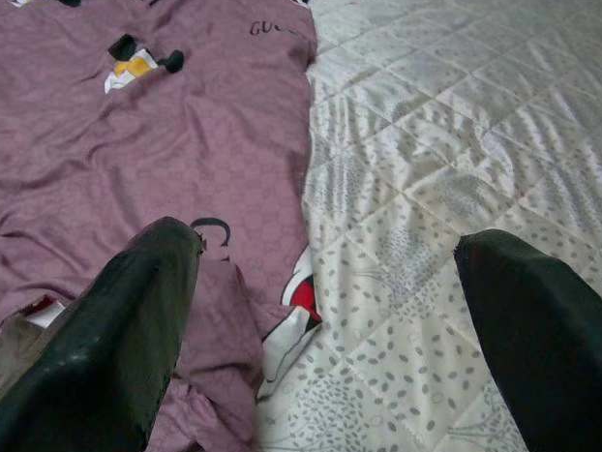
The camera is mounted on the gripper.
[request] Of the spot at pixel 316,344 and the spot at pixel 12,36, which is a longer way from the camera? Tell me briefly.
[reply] The farther one is the spot at pixel 12,36.
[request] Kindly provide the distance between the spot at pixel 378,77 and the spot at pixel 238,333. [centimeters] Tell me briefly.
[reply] Straight line: 48.3 centimeters.
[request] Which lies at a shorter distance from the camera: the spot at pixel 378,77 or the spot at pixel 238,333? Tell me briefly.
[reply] The spot at pixel 238,333 is nearer the lens.
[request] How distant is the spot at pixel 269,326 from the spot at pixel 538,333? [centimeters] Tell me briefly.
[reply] Best guess: 28.3 centimeters.
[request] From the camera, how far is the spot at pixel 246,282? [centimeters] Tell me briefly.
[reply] Estimated at 36.3 centimeters.
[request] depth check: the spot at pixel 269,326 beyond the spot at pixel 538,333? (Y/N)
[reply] Y.
